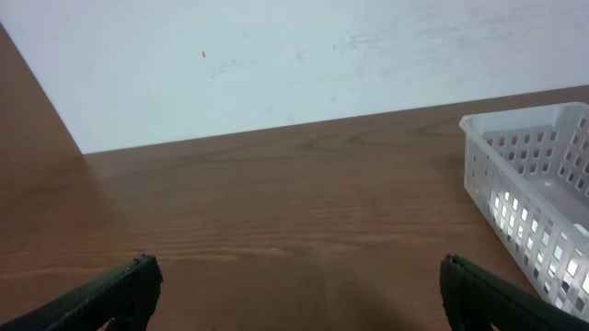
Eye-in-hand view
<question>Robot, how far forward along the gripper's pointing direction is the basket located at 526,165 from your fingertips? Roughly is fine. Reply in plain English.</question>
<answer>Along where the gripper points, the separation between its tips and the basket located at 526,165 is 10 in.</answer>
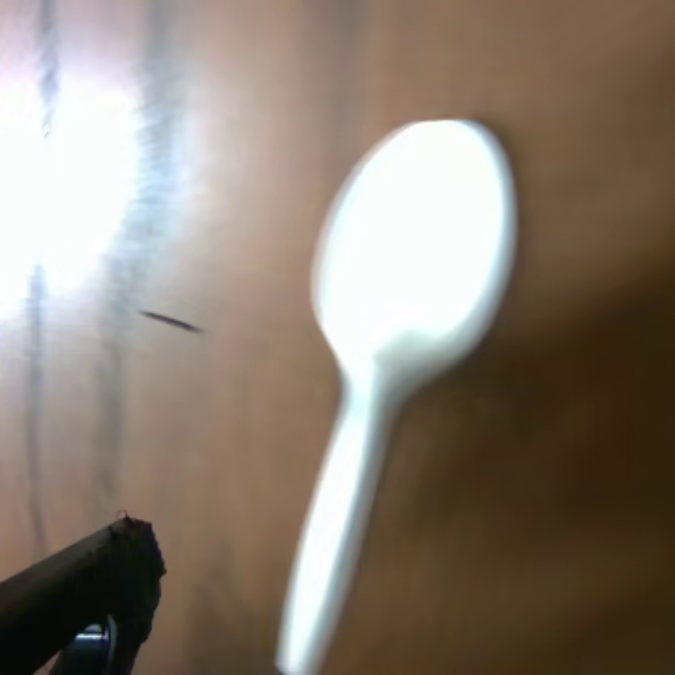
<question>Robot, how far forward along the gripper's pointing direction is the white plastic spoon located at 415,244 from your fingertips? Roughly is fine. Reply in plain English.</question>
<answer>Along where the gripper points, the separation between its tips and the white plastic spoon located at 415,244 is 3 in.</answer>
